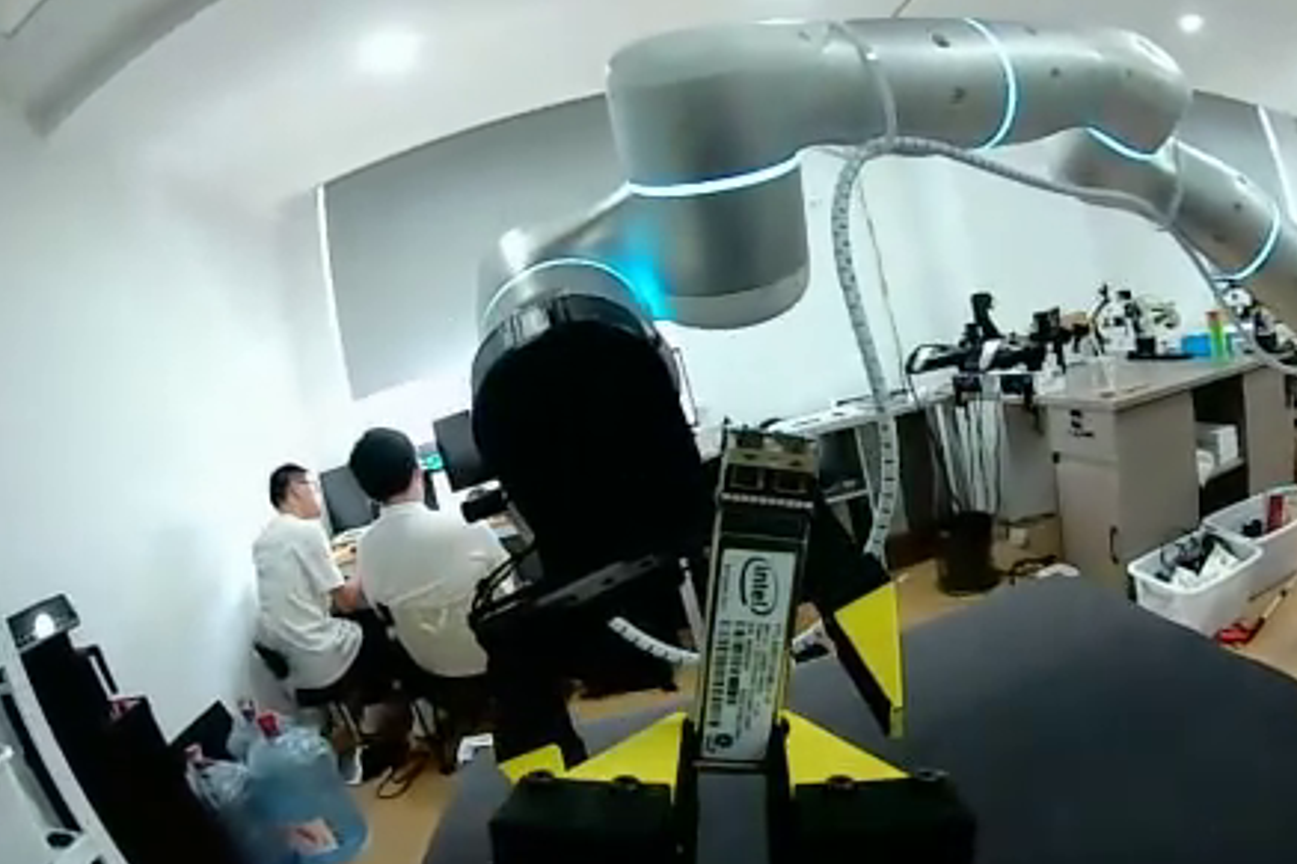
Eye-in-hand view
The width across the optical module near [743, 607] works out to 15 mm.
From the lens, the optical module near [743, 607] is about 106 mm away.
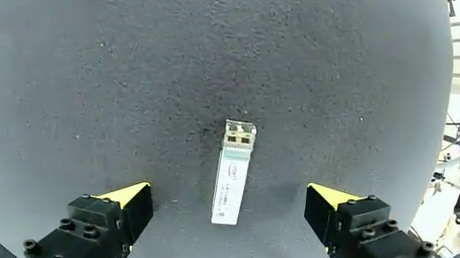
From the lens, the optical module near [233, 172] is about 99 mm away.
